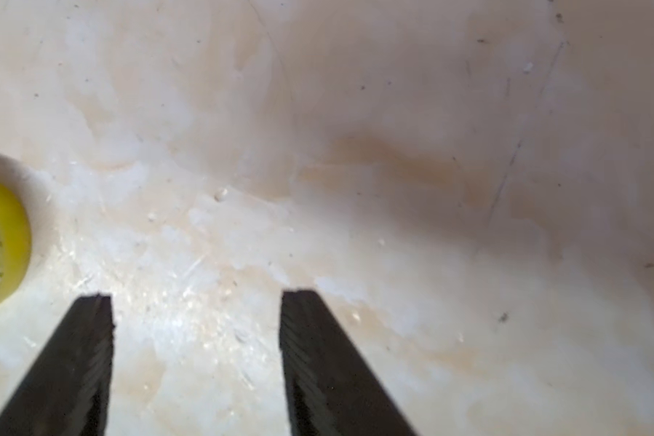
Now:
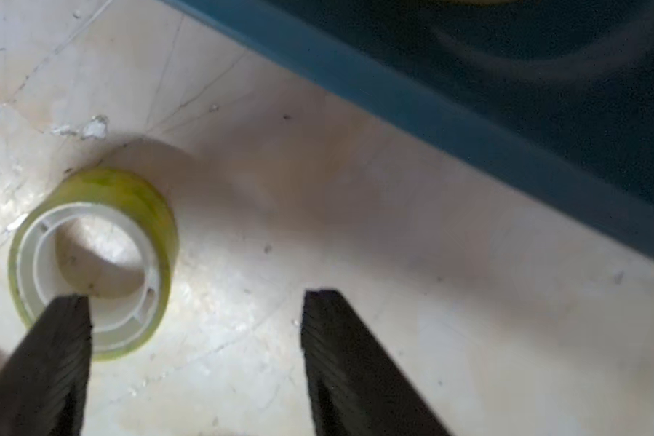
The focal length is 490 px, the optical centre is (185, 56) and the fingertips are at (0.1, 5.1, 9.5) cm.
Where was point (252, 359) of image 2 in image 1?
out of view
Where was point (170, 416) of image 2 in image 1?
out of view
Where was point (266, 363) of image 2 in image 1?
out of view
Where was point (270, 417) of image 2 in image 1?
out of view
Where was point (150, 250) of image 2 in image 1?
out of view
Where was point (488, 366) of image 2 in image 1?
[114, 61]
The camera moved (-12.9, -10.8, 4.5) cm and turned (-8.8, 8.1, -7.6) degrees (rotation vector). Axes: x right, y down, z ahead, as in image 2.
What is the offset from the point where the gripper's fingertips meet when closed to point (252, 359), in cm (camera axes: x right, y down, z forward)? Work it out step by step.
Same point in image 1: out of view, so can't triangulate
Estimated depth: about 13.5 cm
Right of the camera: about 1.9 cm
Down from the camera: about 7.8 cm
From the fingertips = (right, down, depth) - fingertips = (1.9, 7.8, 13.5) - (0.1, 5.1, 9.5) = (1.8, 2.7, 4.0) cm
Between the fingers? no
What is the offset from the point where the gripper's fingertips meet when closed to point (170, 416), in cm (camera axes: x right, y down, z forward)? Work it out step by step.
Same point in image 1: out of view, so can't triangulate
Estimated depth: about 13.8 cm
Right of the camera: about -0.4 cm
Down from the camera: about 9.5 cm
From the fingertips = (right, down, depth) - fingertips = (-0.4, 9.5, 13.8) - (0.1, 5.1, 9.5) = (-0.5, 4.4, 4.3) cm
Between the fingers? no
